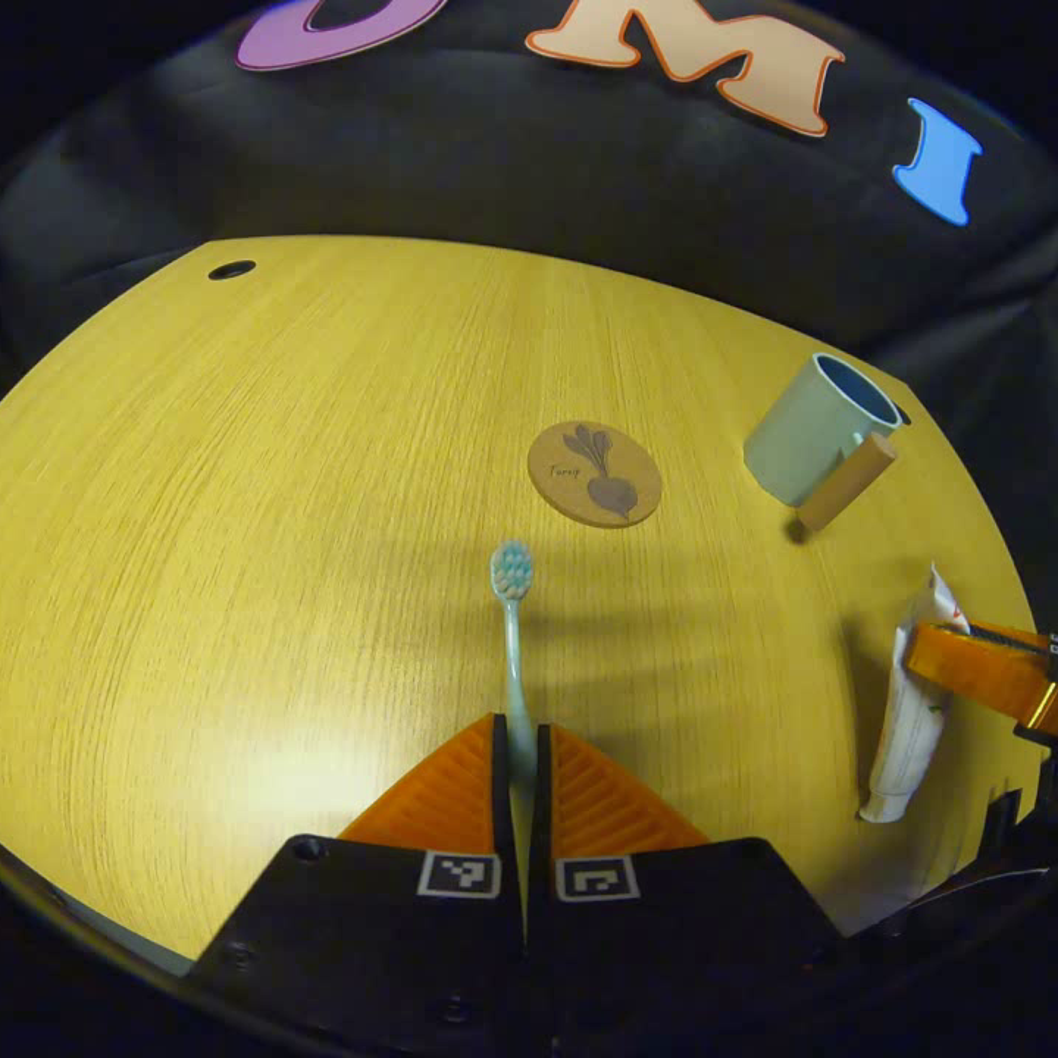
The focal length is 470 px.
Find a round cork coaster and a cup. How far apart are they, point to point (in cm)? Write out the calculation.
Round cork coaster: pixel (592, 468), depth ≈ 27.5 cm
Cup: pixel (833, 409), depth ≈ 22.4 cm
Difference across the image ≈ 14.5 cm
Depth difference = 27.5 - 22.4 = 5.1 cm
Distance = sqrt(difference across the image^2 + depth difference^2) = sqrt(14.5^2 + 5.1^2) = 15.4 cm
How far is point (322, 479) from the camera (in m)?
0.235
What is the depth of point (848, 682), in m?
0.225
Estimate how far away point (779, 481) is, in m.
0.290
